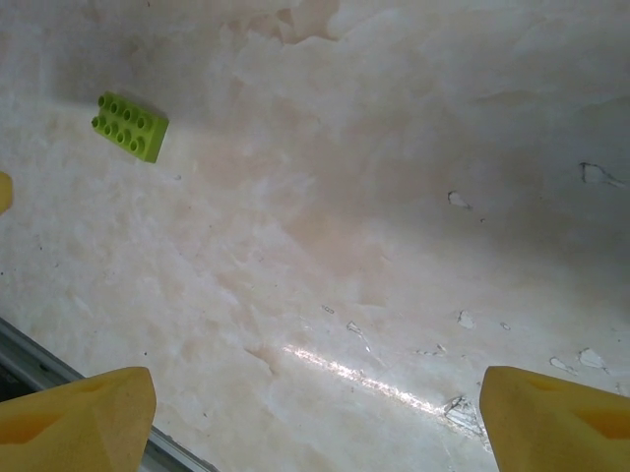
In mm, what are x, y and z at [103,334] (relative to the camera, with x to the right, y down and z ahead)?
(-164, 74, 299)

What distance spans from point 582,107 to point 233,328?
20.7 cm

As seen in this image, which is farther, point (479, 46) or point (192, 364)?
point (192, 364)

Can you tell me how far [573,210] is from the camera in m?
0.153

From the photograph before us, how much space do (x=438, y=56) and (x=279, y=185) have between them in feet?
0.339

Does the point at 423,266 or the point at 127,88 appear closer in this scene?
the point at 423,266

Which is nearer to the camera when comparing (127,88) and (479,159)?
(479,159)

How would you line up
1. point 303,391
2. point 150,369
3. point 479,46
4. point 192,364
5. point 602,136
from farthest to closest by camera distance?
1. point 150,369
2. point 192,364
3. point 303,391
4. point 479,46
5. point 602,136

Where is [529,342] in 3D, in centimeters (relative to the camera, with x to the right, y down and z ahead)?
(8.9, 4.3, 16.0)

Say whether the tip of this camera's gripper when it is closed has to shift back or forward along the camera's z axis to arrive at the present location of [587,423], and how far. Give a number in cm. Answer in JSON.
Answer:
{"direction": "back", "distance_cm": 2.8}

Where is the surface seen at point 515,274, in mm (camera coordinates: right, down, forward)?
(85, 15, 163)

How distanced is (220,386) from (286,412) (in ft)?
0.162

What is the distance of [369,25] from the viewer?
19.3 centimetres

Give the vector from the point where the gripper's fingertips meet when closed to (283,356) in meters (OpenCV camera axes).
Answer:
(-0.018, 0.030, 0.126)

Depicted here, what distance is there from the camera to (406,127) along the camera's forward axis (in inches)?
7.28

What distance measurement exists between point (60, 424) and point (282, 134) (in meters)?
0.181

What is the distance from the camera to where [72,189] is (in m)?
0.318

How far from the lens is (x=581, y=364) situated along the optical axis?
15.2cm

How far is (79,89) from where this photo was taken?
0.313 m

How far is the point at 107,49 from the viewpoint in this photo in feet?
0.969

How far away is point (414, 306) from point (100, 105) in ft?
0.843

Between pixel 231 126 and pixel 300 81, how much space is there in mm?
52

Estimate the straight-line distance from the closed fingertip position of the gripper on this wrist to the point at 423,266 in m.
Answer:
0.104

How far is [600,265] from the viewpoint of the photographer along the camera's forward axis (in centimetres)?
14.8

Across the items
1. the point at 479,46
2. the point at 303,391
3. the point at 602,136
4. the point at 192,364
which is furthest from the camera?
the point at 192,364

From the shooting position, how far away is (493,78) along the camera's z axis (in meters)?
0.166

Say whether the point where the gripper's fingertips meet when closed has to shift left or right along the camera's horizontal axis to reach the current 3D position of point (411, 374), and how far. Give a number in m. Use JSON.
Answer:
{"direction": "right", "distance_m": 0.045}
